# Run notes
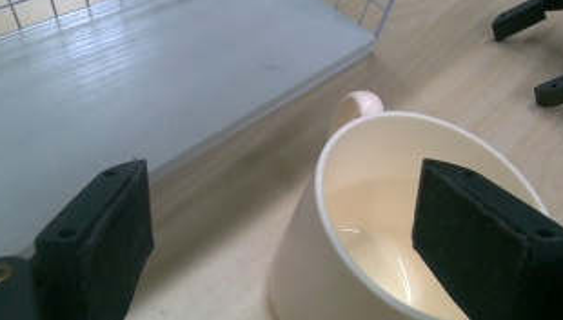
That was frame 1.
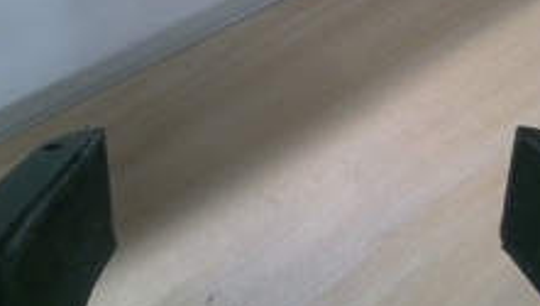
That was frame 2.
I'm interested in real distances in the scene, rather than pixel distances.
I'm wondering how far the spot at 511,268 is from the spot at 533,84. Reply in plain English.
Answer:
Somewhere around 6.7cm.
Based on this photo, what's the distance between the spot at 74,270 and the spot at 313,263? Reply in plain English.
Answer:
It's about 7.2cm.
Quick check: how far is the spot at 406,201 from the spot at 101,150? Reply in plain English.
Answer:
8.9cm or so.
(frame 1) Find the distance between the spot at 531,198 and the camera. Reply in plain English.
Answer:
13.7cm.
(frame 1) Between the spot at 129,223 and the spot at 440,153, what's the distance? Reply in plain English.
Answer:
It comes to 13.5cm.
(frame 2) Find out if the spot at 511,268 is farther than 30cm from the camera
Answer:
no
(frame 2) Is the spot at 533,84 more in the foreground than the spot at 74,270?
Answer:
no
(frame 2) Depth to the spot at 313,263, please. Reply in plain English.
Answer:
I'd say 14.0cm.
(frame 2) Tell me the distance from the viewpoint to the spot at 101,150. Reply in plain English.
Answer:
9.5cm.
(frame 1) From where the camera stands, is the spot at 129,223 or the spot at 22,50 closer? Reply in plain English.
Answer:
That's the spot at 129,223.
